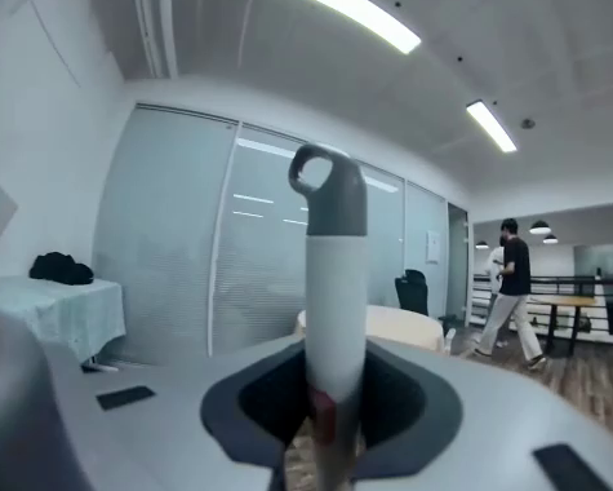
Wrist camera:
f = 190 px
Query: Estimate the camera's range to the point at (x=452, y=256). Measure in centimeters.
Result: roughly 300.2 cm
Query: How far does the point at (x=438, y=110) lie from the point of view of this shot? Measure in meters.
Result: roughly 2.173 m
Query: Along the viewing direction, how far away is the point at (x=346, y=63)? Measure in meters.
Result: roughly 1.783 m
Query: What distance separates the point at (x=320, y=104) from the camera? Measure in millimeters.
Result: roughly 2004 mm
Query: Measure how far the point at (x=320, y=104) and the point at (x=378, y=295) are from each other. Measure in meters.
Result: roughly 2.411 m
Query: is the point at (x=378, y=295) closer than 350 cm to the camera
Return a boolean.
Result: true
